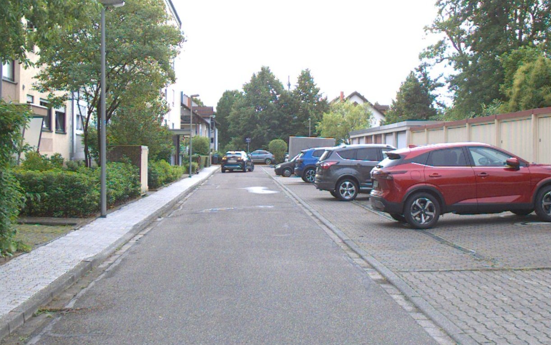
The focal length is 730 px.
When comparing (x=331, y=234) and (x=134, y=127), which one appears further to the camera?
(x=134, y=127)

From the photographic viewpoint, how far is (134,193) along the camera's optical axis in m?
21.5

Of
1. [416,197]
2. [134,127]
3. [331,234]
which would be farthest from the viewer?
[134,127]

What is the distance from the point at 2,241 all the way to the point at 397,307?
203 inches

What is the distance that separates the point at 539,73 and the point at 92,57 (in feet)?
48.4

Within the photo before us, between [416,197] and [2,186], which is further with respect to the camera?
[416,197]

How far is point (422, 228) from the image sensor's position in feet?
47.6

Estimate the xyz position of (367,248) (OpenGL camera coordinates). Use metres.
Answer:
(1.45, -1.14, -11.66)

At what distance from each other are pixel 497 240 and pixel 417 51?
5211 centimetres

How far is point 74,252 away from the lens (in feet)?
34.4

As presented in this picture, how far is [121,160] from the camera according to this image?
73.6 feet

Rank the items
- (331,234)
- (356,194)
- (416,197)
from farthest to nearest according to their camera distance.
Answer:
1. (356,194)
2. (416,197)
3. (331,234)

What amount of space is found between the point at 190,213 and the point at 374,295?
35.9 ft

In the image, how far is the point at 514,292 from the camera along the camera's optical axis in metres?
7.97

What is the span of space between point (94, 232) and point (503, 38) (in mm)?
41761

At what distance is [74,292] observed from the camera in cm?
816

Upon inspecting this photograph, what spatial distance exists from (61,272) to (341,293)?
11.0 feet

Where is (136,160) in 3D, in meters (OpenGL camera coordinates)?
(-4.32, 0.34, -22.49)

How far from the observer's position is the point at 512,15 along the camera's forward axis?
53.1 m

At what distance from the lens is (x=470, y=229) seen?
13982 millimetres

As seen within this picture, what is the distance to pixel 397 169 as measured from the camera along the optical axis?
48.9ft

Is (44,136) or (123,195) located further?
(44,136)

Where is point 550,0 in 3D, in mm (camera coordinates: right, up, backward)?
(18390, 10974, -49104)
